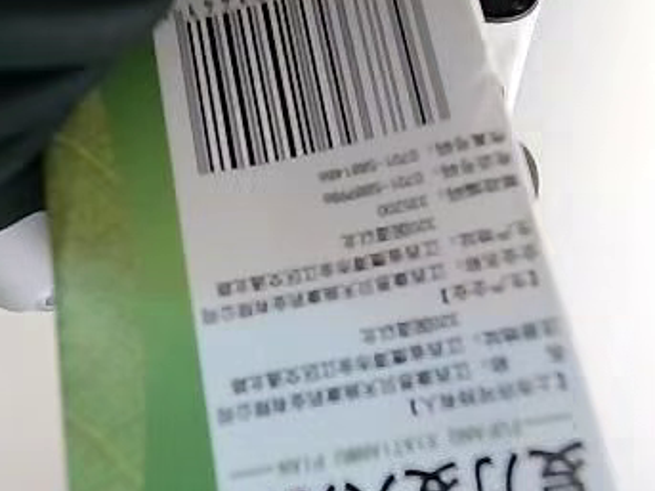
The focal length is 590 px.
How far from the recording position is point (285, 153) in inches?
2.61

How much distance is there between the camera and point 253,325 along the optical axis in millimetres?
62

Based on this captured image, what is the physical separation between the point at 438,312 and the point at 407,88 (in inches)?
0.99

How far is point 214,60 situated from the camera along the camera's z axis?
70mm

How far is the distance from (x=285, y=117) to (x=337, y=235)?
1.5 cm

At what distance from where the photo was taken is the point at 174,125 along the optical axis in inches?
2.70

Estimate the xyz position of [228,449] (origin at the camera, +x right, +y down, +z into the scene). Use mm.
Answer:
(-10, 21, 59)

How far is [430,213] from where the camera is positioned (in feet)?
0.207

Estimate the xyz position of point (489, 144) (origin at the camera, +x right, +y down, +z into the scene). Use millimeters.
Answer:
(17, -11, 64)

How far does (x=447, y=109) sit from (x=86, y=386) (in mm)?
49

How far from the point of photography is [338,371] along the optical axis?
0.196ft

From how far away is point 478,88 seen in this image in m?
0.066

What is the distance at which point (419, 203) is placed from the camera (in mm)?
64

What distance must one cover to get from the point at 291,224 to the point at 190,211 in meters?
0.011
